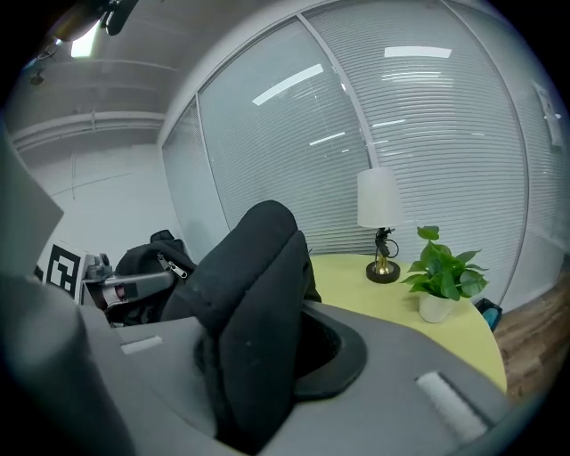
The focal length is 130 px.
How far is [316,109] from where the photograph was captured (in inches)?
21.53

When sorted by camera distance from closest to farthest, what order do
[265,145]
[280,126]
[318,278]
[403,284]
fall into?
[403,284]
[318,278]
[280,126]
[265,145]

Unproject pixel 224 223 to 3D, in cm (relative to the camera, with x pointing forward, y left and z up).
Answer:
(110.7, 52.2, 4.2)

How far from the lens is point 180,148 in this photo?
1155mm

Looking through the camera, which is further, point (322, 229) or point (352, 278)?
point (322, 229)

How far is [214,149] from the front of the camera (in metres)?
0.925

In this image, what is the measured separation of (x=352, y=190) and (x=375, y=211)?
0.292 m

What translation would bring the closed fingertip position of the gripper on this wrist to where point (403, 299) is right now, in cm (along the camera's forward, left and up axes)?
(18.9, -35.9, -15.9)

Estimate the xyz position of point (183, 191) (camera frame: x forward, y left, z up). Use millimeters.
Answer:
(1330, 1202, 446)

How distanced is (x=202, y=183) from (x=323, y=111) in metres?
1.130

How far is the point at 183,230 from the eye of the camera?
1610mm

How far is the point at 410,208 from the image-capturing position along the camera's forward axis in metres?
0.494

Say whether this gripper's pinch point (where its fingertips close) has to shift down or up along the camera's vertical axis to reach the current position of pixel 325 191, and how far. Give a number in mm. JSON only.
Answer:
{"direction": "up", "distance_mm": 245}

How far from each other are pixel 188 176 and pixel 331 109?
1434mm

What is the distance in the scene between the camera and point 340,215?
0.666 meters

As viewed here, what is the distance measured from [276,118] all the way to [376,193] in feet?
2.275

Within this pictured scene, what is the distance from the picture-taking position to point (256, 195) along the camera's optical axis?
0.872m

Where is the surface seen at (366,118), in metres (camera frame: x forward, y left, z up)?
(0.462, -0.377, 0.511)

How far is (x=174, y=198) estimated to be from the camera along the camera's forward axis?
1.507m

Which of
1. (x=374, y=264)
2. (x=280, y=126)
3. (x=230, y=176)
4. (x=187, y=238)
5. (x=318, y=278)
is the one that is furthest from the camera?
(x=187, y=238)

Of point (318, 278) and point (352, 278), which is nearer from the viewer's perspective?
point (352, 278)

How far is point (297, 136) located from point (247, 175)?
413 mm

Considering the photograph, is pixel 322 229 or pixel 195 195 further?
pixel 195 195

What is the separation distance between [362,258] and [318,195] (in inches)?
15.34

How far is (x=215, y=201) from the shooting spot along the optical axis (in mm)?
1088

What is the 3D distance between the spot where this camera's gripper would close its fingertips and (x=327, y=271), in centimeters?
54.9

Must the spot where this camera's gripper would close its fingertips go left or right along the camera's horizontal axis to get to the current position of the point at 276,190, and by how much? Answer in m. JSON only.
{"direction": "left", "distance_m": 0.045}
